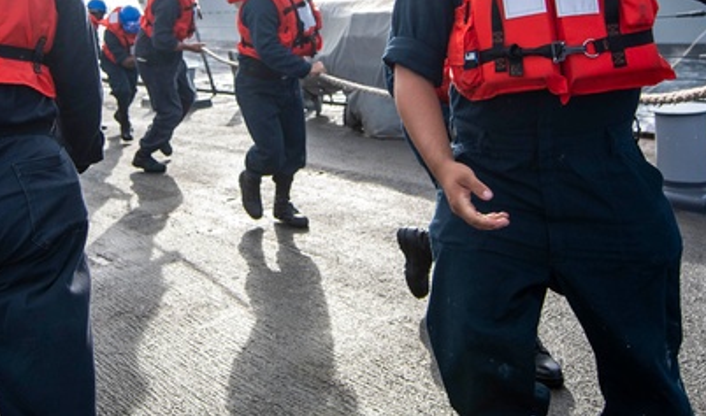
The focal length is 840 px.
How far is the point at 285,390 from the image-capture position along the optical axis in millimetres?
3293

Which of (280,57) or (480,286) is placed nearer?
(480,286)

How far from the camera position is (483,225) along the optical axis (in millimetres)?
1879

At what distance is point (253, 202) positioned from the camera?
5739 mm

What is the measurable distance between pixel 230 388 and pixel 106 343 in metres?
0.82

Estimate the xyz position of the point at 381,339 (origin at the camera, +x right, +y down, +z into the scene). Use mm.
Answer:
(117, 557, 3726)

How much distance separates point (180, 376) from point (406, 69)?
1.88m

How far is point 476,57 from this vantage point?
2034 millimetres

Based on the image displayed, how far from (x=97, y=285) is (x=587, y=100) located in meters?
3.27

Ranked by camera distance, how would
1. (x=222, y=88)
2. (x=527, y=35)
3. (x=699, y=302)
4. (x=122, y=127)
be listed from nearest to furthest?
(x=527, y=35) < (x=699, y=302) < (x=122, y=127) < (x=222, y=88)

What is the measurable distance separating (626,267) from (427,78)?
2.19 ft

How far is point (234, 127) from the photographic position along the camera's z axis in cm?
1005

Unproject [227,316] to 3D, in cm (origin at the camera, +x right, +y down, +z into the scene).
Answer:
(-61, 51, 408)

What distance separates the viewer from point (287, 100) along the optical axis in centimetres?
559

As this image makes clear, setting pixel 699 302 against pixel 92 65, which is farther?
pixel 699 302

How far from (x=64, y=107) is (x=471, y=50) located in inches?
45.2

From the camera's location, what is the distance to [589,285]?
2.11 metres

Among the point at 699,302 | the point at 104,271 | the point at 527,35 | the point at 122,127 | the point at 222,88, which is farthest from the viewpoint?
the point at 222,88

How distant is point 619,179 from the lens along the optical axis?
208cm

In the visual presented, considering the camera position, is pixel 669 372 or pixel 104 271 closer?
pixel 669 372

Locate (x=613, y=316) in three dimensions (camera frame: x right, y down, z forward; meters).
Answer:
(0.63, 0.25, 2.11)

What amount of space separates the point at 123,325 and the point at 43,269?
214 centimetres

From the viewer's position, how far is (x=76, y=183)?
80.7 inches
